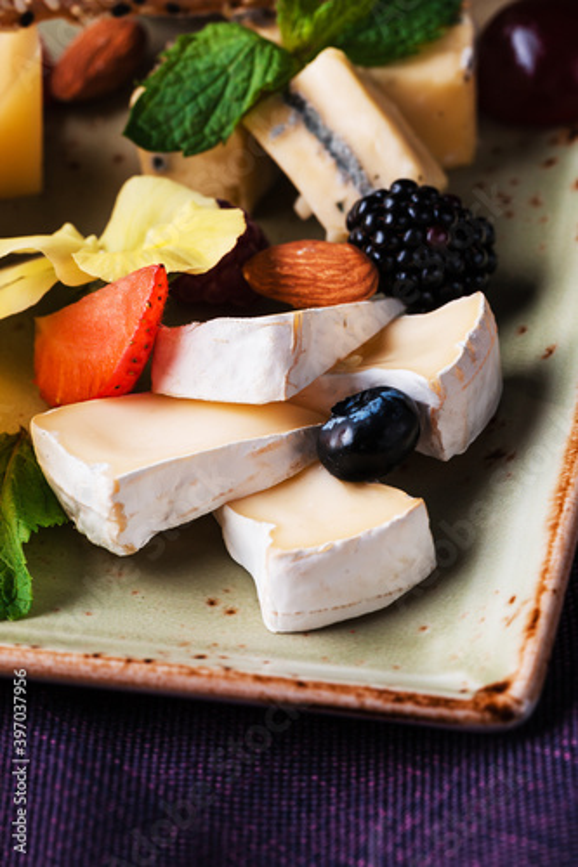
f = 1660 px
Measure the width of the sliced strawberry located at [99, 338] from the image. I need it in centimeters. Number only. 1.7
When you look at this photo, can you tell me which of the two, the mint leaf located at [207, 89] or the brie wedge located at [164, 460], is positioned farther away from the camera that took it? mint leaf
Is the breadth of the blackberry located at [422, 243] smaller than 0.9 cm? no
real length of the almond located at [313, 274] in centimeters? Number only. 2.4
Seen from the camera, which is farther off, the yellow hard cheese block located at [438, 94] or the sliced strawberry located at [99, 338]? yellow hard cheese block
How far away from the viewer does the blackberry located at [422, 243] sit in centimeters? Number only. 29.1
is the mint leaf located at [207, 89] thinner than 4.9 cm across yes
